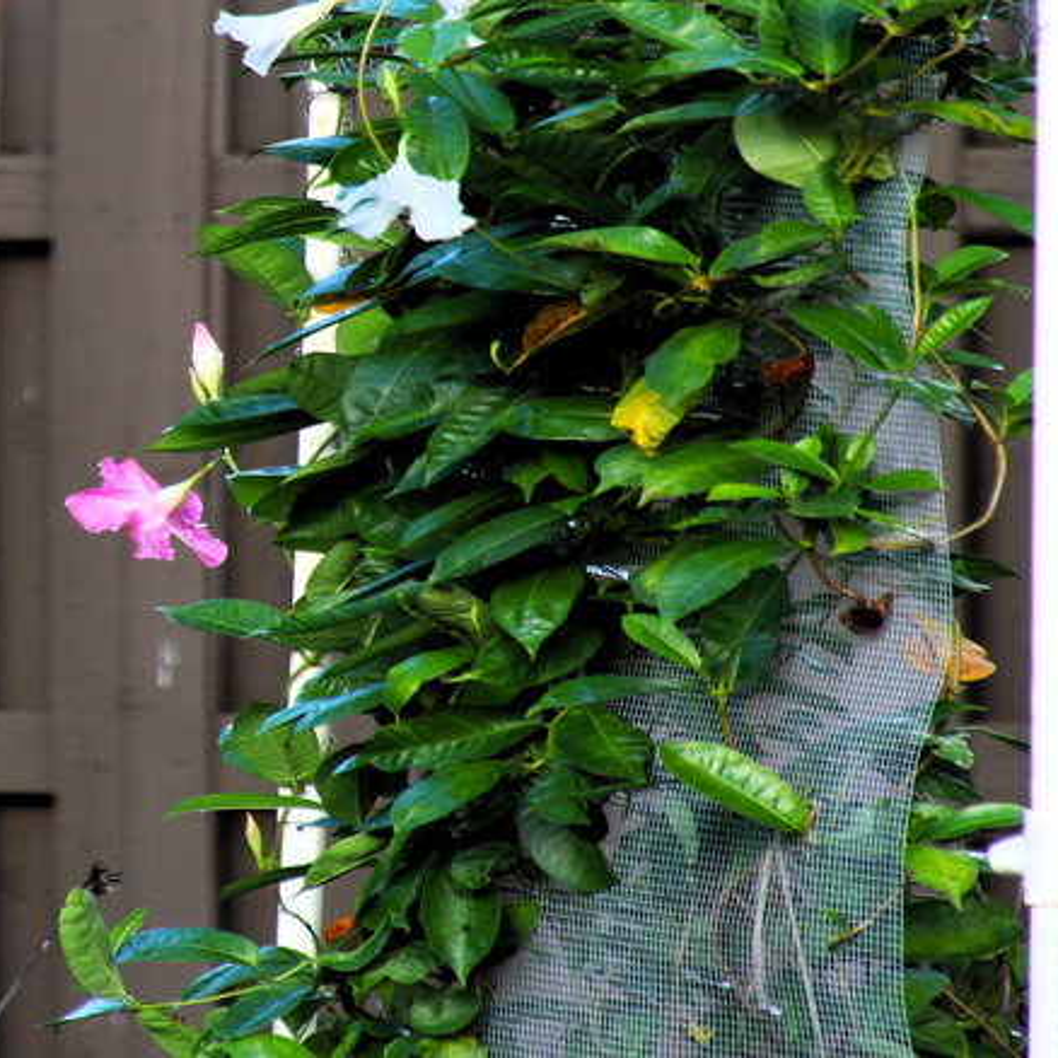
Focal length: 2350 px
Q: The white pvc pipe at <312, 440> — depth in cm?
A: 137
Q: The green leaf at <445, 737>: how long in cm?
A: 9
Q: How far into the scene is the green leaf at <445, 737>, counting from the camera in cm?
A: 116
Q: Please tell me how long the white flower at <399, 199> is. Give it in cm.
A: 6
